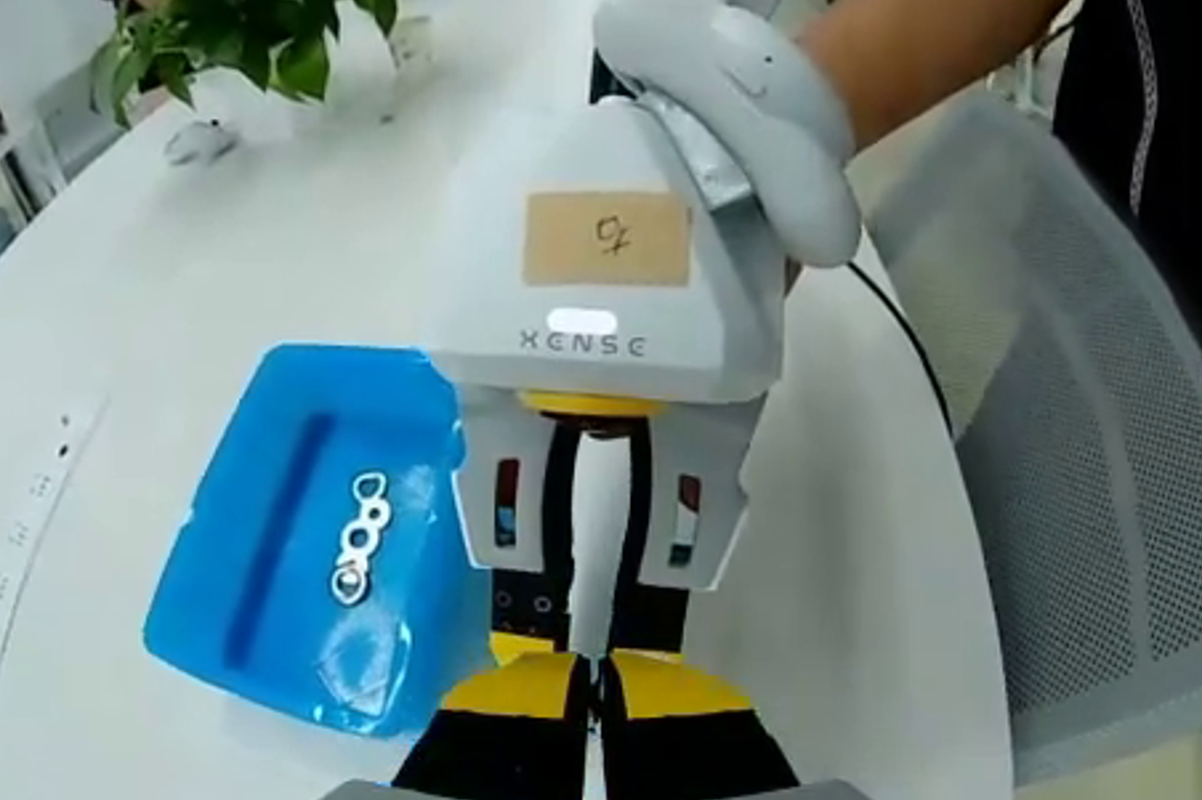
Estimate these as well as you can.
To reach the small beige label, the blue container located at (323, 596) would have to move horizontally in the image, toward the right.
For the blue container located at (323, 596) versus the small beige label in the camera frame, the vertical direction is down.
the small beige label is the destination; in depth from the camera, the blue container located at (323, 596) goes closer
